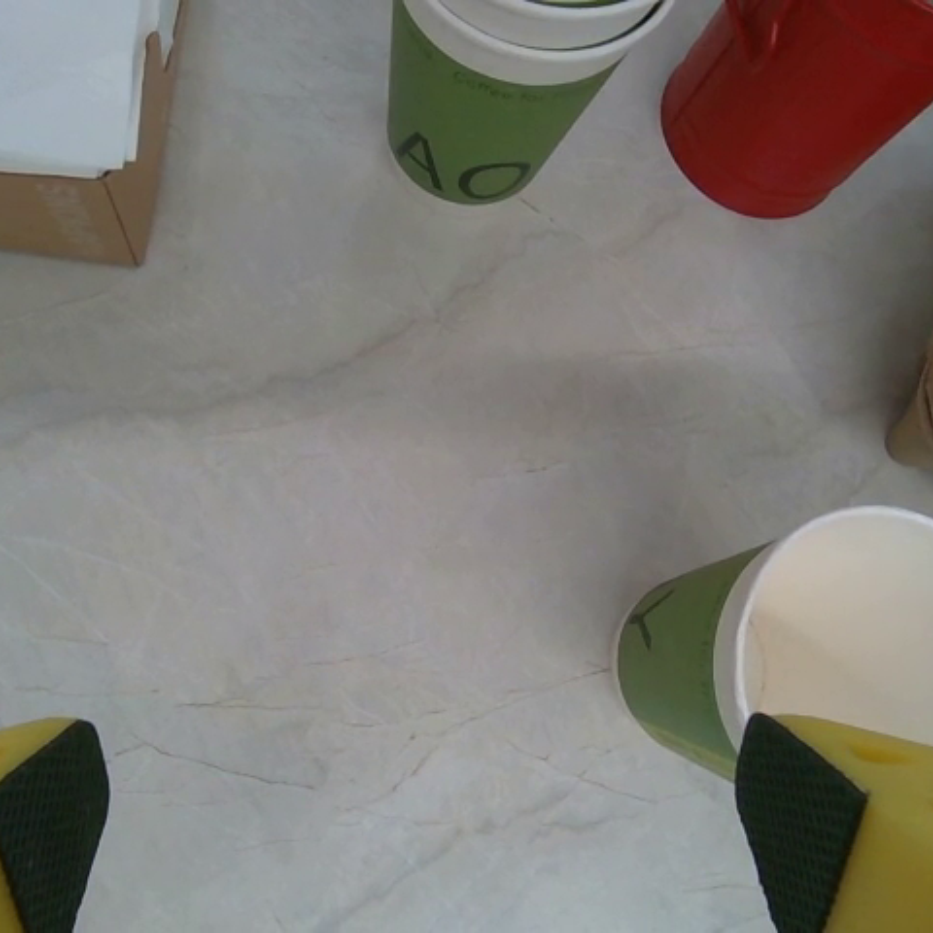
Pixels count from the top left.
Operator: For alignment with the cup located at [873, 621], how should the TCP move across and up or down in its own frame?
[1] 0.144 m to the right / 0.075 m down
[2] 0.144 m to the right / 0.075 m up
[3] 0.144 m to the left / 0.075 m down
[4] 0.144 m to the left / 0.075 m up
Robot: [1]
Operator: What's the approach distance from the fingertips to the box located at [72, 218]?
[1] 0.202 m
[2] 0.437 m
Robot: [1]
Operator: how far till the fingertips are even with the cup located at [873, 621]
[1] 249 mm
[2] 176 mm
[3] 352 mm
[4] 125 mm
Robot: [4]
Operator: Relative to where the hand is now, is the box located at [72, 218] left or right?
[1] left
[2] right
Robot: [1]
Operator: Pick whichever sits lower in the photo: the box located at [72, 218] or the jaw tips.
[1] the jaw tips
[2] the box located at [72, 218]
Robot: [1]
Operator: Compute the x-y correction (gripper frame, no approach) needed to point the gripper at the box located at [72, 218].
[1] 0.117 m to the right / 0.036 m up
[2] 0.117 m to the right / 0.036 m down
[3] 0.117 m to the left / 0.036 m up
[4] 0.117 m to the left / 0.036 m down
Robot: [3]
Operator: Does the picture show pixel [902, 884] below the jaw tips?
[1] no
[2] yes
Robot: [2]
